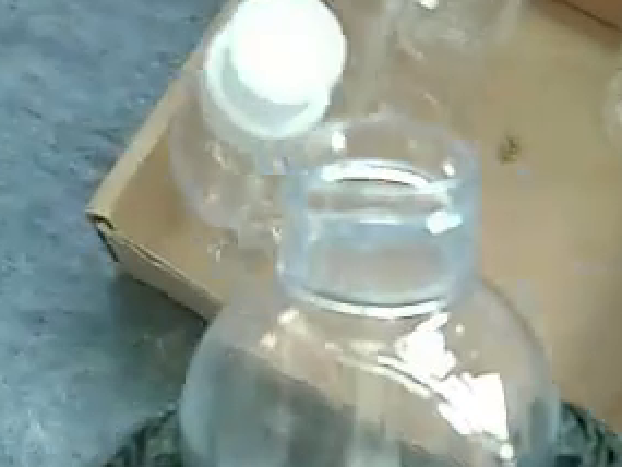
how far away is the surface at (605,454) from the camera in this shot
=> 111 mm
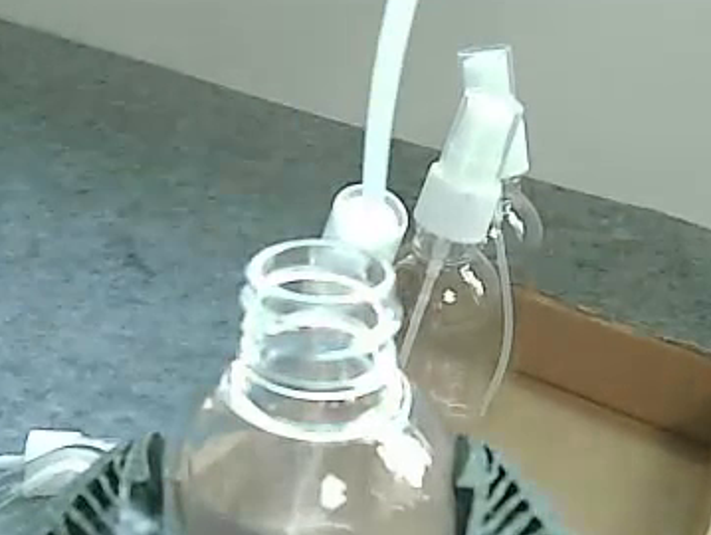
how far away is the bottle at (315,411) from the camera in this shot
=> 109 mm
